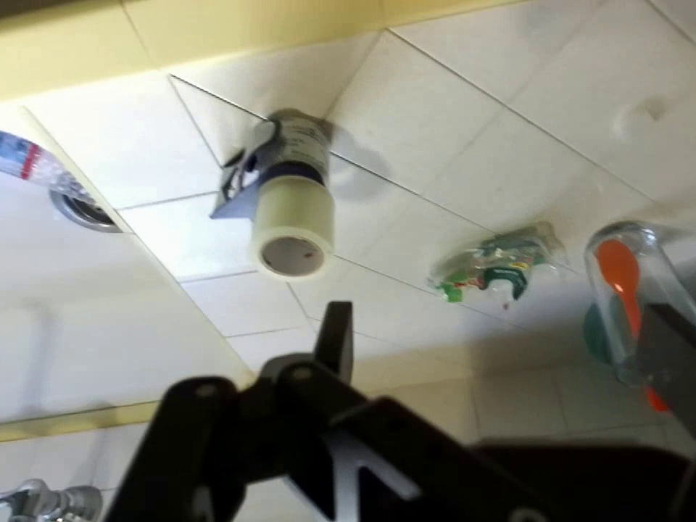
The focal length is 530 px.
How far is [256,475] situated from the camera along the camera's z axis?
11.8cm

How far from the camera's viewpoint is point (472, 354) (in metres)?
0.68

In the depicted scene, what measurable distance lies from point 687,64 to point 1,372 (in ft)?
3.24

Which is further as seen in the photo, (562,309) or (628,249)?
(562,309)

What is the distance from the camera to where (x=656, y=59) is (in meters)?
0.36

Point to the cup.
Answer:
[597, 336]

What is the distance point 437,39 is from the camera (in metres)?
0.35

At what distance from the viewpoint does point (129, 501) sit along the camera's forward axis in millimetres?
83

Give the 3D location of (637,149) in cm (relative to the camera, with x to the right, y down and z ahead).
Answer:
(23.9, -9.2, 42.1)

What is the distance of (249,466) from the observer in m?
0.12

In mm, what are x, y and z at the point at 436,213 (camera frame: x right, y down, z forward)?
(81, -43, 480)

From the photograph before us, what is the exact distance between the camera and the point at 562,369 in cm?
69.6

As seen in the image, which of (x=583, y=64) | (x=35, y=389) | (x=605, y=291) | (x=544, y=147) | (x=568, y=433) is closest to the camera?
(x=583, y=64)

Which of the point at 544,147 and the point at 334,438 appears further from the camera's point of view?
the point at 544,147

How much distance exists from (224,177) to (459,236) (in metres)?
0.22

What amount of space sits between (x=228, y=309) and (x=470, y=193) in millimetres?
300

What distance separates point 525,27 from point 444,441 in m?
0.33

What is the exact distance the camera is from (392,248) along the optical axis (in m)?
0.52
